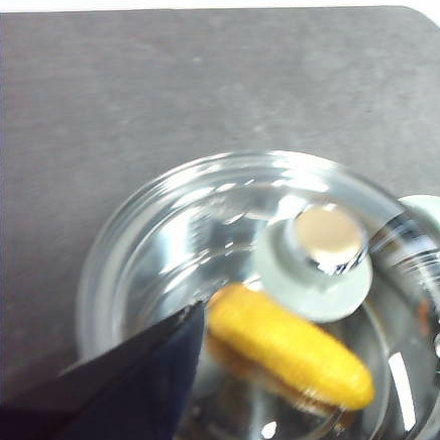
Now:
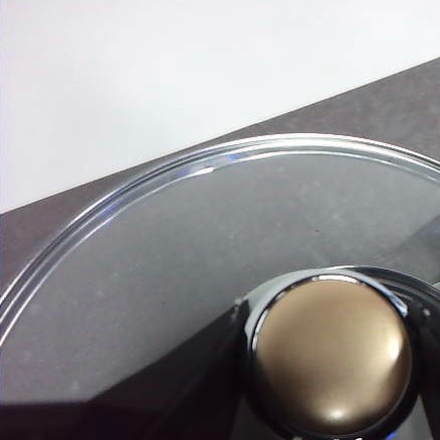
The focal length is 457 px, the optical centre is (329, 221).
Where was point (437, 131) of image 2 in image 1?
[373, 73]
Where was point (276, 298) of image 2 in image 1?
moved
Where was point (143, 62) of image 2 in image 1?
out of view
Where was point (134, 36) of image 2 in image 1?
out of view
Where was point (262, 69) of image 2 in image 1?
out of view
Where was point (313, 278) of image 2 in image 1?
moved
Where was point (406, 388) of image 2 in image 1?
on the gripper
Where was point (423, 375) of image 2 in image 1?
on the gripper
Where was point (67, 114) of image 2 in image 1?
out of view
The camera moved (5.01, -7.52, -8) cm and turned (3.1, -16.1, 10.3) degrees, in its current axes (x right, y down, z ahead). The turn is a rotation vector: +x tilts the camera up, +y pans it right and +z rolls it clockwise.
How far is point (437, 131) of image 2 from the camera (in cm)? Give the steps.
Same point in image 1: (373, 73)
Lens distortion: small
Corrected for the turn = (373, 73) rotated by (-3.1, 16.1, -10.3) degrees = (480, 74)
Parallax in y = 74 - 131 = -57 px
Pixels from centre = 74 - 221 = -147 px
Depth = (focal length × move down - pixels from centre × move ahead) / parallax = (457 × (-7.52) - (-147) × (-8)) / (-57) = (-3436.64 - 1176) / (-57) = -4612.64 / (-57) = 80.9 cm
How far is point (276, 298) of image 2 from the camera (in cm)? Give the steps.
Same point in image 1: it moved, so can't triangulate
Depth by eye ≈ 11.3 cm
